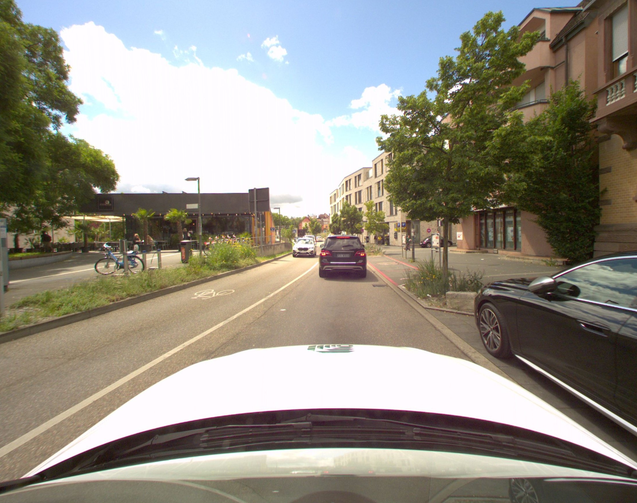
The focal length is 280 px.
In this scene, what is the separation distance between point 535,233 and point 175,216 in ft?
75.9

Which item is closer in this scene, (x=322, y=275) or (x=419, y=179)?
(x=419, y=179)

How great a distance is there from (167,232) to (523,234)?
3567 cm

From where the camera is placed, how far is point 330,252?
35.3 ft

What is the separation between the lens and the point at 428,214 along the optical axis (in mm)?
6685

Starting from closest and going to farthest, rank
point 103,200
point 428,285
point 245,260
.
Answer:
point 428,285, point 245,260, point 103,200

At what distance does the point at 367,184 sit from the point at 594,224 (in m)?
41.6

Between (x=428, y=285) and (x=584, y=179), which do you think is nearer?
(x=428, y=285)

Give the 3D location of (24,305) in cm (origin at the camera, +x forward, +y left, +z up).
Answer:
(600, 604, -109)

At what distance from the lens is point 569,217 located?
10.0 metres

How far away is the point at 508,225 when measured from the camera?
56.5 feet

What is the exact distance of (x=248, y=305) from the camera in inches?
269

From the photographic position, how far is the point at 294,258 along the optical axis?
21.4 metres

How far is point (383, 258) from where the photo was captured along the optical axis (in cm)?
1890

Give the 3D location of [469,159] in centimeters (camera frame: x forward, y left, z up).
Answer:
(623, -346, 207)

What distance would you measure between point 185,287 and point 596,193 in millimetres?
14246

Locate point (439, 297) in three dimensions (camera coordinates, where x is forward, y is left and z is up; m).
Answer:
(6.78, -2.95, -1.09)

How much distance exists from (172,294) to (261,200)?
14248 millimetres

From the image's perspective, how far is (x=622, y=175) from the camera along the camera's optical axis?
860cm

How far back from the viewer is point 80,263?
1540 centimetres

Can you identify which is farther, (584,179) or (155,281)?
(584,179)

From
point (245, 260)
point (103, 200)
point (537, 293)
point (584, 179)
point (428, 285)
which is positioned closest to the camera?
point (537, 293)

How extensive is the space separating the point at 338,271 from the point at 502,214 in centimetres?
1317
